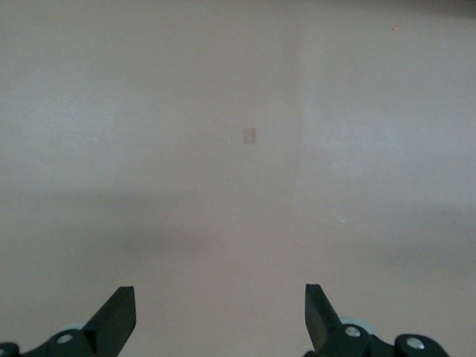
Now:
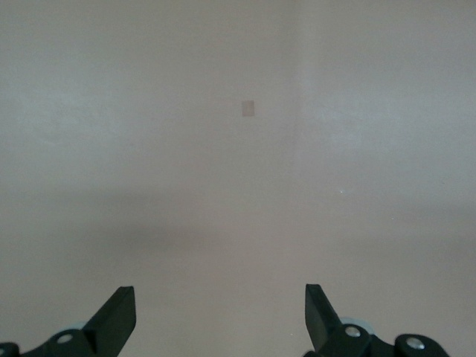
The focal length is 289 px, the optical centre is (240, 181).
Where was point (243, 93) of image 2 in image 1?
[245, 120]
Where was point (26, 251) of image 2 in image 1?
[20, 276]
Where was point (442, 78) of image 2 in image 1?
[443, 109]
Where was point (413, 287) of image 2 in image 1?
[415, 318]
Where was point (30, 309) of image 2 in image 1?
[22, 337]
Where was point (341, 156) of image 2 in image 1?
[342, 185]
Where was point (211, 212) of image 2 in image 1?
[210, 239]
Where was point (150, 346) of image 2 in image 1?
out of view
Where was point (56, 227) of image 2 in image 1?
[52, 252]
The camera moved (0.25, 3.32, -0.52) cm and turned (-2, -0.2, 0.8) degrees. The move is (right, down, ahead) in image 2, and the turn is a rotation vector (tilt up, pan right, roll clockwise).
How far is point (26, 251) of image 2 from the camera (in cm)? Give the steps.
Same point in image 1: (20, 276)
Lens distortion: small
Corrected for the turn = (20, 276) rotated by (2, 0.2, -0.8) degrees = (25, 268)
Disparity in y = 268 - 251 = 17 px
Pixels from centre = 268 - 181 = 87 px
Depth = (focal length · move down - pixels from centre · move ahead) / disparity = (289 · 3.32 - 87 · (-0.52)) / 17 = (959.48 - (-45.24)) / 17 = 1004.72 / 17 = 59.1 cm
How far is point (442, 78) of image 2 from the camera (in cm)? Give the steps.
Same point in image 1: (443, 109)
Lens distortion: small
Corrected for the turn = (443, 109) rotated by (2, 0.2, -0.8) degrees = (445, 95)
Disparity in y = 95 - 78 = 17 px
Pixels from centre = 95 - 181 = -86 px
Depth = (focal length · move down - pixels from centre · move ahead) / disparity = (289 · 3.32 - (-86) · (-0.52)) / 17 = (959.48 - 44.72) / 17 = 914.76 / 17 = 53.8 cm
